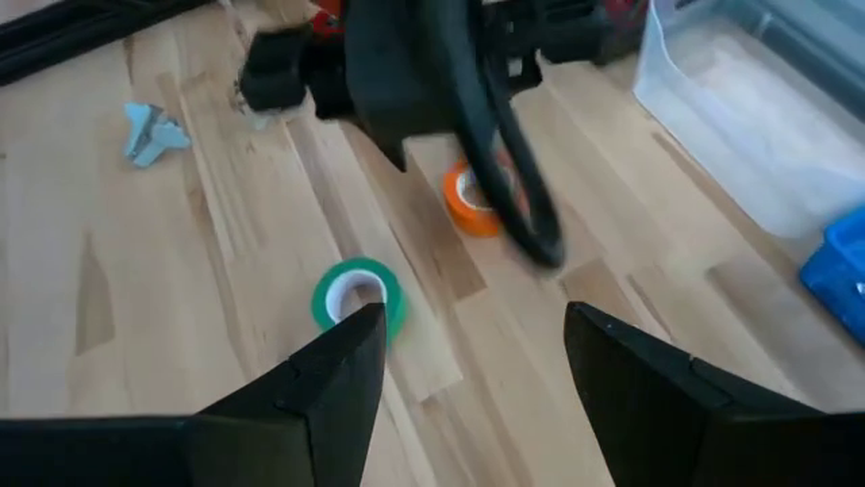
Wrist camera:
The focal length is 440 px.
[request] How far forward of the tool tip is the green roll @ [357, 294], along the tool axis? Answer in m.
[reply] 0.199m
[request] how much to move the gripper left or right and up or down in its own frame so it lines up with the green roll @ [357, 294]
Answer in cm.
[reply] 7.4cm to the left and 9.5cm down
